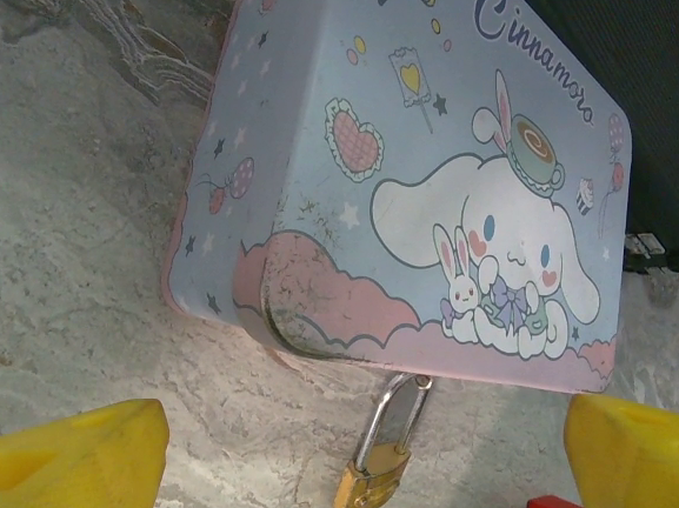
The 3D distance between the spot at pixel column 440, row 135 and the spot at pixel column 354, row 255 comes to five centimetres.
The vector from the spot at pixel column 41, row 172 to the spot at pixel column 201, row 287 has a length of six centimetres.
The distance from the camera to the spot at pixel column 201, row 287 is twelve centimetres.
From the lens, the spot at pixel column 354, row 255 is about eleven centimetres away.
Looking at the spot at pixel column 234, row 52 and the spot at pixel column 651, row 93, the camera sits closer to the spot at pixel column 234, row 52.
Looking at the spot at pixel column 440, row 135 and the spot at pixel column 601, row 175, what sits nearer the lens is the spot at pixel column 440, row 135.
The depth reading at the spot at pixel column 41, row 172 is thirteen centimetres.
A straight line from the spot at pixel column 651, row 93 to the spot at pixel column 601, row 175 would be ten centimetres long.
